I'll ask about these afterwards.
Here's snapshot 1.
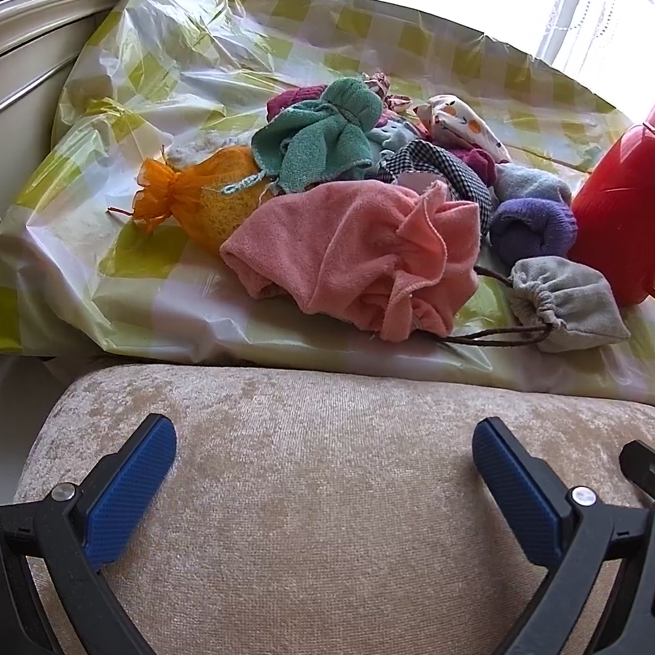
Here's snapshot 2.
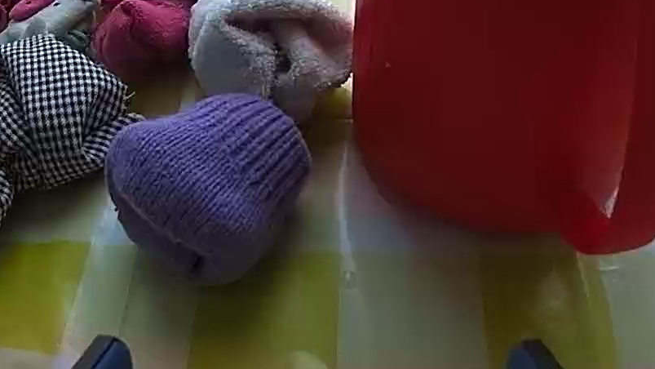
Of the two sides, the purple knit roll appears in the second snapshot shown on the left.
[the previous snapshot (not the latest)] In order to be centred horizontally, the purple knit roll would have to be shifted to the left.
